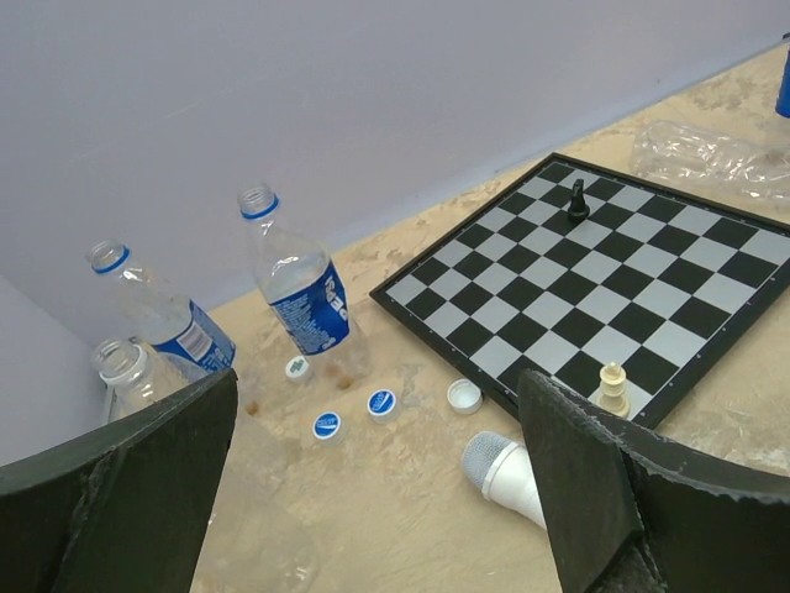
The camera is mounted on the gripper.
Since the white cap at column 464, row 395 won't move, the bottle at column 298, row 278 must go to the right in the image to meet it.
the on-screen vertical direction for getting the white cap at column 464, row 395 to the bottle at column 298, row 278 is up
